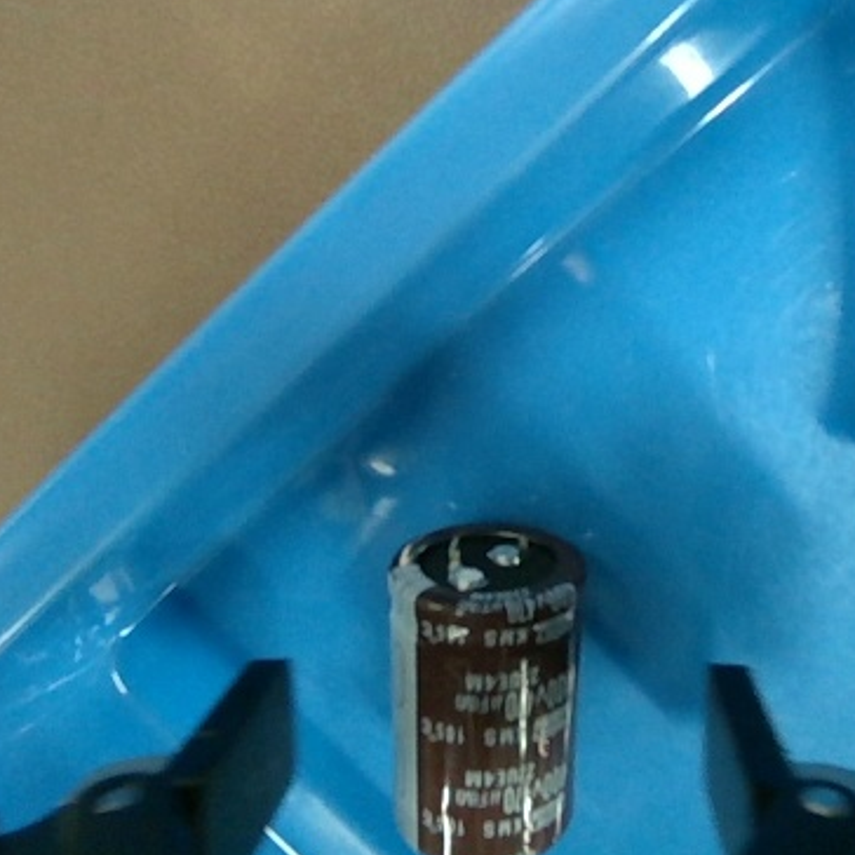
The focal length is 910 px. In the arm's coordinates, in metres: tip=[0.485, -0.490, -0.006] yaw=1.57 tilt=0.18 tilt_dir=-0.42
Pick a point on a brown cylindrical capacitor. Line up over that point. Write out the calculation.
Brown cylindrical capacitor: at (487, 694)
Spot straight below the gripper: (497, 729)
Gap right in the image ≈ 0.003 m
Gap up in the image ≈ 0.027 m
Image right, in the arm's axes = (cos(yaw), sin(yaw)) = (cos(1.57), sin(1.57)) = (0.001, 1.000)
Image up, in the arm's axes = (-sin(yaw), cos(yaw)) = (-1.000, 0.001)
Move = gap right × image right + gap up × image up = 0.003 × (0.001, 1.000) + 0.027 × (-1.000, 0.001) = (-0.027, 0.003) m
New position = tip + move = (0.485, -0.490) + (-0.027, 0.003) = (0.458, -0.487) m
Length of the move = √((-0.027)² + 0.003²) = 0.027 m
Already lined up (within 0.02 m)? 0.027 ≥ 0.02, so no
